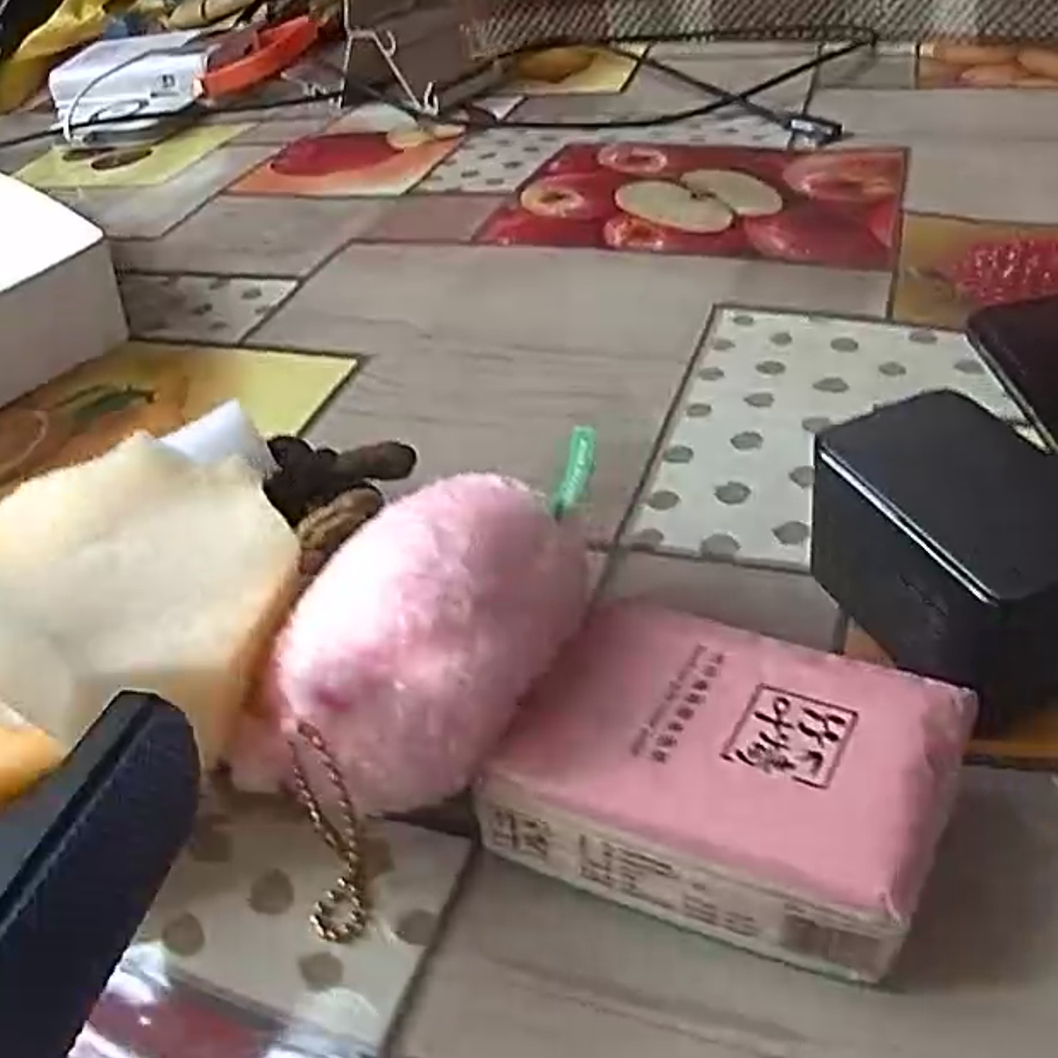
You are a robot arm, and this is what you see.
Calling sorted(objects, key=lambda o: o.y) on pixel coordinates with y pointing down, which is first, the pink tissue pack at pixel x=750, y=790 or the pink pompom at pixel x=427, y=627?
the pink pompom
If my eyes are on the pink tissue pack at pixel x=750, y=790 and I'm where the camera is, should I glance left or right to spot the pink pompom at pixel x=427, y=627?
left
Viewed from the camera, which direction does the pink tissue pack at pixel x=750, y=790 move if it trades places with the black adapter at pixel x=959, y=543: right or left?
right
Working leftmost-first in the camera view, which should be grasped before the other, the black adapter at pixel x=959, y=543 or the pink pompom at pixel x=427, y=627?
the pink pompom
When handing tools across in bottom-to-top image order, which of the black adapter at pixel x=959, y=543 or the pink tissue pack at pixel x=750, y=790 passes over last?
the black adapter
